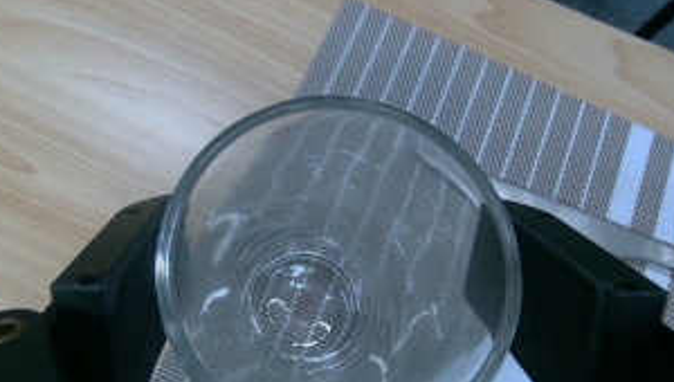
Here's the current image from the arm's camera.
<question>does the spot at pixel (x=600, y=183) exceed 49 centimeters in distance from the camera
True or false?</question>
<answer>False</answer>
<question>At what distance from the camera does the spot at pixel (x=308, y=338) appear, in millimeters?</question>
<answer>174 millimeters</answer>
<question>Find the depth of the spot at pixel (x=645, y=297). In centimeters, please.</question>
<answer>7 centimeters</answer>
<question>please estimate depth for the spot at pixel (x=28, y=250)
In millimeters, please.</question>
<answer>185 millimeters</answer>
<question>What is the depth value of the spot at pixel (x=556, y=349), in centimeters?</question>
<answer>8 centimeters</answer>
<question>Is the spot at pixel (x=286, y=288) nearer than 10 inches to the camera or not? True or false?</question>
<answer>True</answer>
